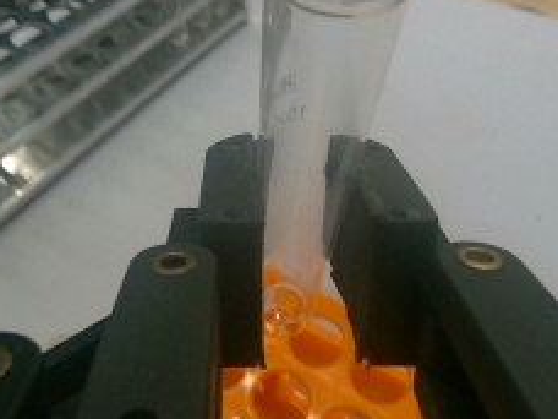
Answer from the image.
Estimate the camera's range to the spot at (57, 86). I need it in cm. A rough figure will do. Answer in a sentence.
From the lens, the spot at (57, 86) is about 26 cm away.
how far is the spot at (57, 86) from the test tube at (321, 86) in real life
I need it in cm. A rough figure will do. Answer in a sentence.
From the test tube at (321, 86) to the spot at (57, 86) it is 23 cm.
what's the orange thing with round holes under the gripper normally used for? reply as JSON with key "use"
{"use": "holding test tubes upright"}
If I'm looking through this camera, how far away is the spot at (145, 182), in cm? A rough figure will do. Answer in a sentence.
From the lens, the spot at (145, 182) is about 28 cm away.
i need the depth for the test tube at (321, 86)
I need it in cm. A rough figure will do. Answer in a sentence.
The distance between the camera and the test tube at (321, 86) comes out to 7 cm.
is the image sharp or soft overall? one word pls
Soft
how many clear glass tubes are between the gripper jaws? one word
One
